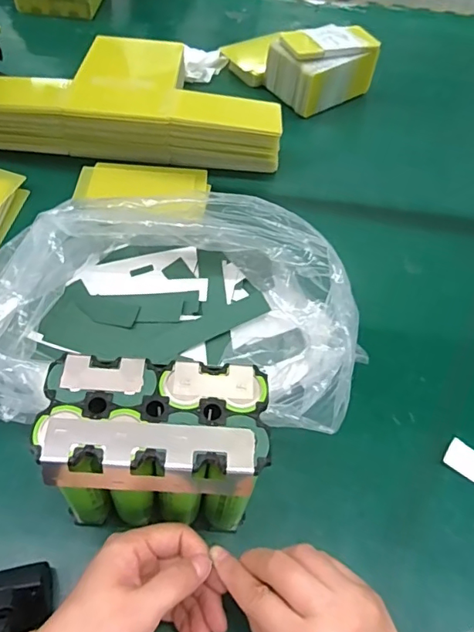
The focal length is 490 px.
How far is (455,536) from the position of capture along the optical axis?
40.5 centimetres

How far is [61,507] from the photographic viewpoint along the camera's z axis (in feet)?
1.240

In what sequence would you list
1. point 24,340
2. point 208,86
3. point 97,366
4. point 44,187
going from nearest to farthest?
point 97,366, point 24,340, point 44,187, point 208,86

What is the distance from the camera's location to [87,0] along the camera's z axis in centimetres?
82.7

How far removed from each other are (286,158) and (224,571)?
53.5 centimetres

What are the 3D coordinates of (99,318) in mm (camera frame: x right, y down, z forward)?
(-135, 2, 466)

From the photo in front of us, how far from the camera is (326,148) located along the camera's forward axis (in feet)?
2.304

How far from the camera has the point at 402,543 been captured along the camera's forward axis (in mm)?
398

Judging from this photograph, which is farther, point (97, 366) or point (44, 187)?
point (44, 187)

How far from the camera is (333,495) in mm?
416

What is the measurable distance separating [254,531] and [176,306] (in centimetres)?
20.7

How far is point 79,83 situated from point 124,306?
0.344 meters

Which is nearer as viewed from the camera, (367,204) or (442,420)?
(442,420)

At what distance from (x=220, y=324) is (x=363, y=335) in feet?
0.513

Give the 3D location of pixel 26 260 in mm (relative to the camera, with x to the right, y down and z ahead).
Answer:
(-184, -49, 412)

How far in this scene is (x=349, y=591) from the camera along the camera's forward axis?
287mm

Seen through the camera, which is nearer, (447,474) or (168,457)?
(168,457)

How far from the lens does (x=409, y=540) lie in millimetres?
399

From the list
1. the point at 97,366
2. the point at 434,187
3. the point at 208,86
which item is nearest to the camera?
the point at 97,366

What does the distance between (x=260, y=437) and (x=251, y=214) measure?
200 mm

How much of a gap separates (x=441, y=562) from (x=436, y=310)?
257 mm

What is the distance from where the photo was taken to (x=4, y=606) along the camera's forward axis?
0.302m

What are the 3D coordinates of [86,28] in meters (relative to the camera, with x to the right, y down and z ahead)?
(-0.277, -0.527, 0.859)
